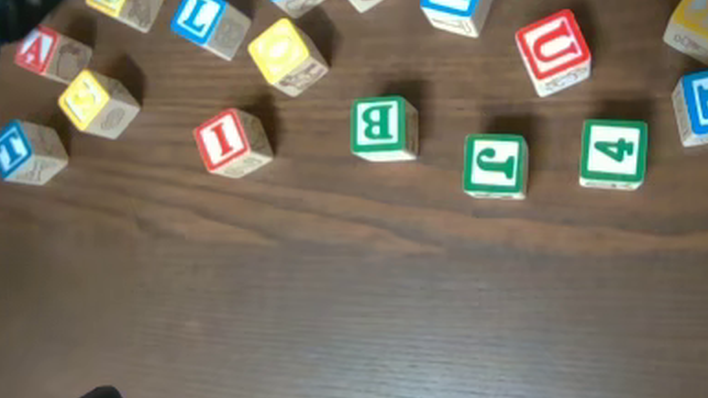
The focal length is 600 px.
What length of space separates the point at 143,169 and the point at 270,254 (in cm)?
11.1

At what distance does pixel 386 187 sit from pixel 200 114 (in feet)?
0.452

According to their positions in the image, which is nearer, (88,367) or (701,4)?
(701,4)

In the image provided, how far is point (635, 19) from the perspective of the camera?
308 mm

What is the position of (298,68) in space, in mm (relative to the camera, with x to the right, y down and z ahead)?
(-31, -75, 349)

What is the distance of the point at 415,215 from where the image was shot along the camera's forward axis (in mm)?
342

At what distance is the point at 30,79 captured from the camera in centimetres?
45.7

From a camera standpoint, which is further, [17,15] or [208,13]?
[208,13]

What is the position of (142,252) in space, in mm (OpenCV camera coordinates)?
(-138, 35, 407)

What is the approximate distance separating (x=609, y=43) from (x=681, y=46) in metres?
0.036

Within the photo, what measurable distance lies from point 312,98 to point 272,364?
0.164 meters

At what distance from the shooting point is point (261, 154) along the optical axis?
14.32 inches

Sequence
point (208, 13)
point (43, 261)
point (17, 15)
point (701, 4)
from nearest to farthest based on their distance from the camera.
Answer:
point (701, 4), point (17, 15), point (208, 13), point (43, 261)

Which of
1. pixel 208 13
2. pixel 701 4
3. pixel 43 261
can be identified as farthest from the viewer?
pixel 43 261

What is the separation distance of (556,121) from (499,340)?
124mm

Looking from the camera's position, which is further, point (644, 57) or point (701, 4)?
point (644, 57)

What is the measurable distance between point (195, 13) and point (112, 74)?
0.094 metres

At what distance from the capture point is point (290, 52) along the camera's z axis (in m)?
0.347

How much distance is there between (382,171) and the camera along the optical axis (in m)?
0.352

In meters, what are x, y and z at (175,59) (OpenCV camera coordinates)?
(-0.118, -0.093, 0.413)

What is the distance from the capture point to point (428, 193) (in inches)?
13.41

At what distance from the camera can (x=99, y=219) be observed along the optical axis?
42.2 centimetres

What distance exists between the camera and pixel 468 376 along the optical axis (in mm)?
322
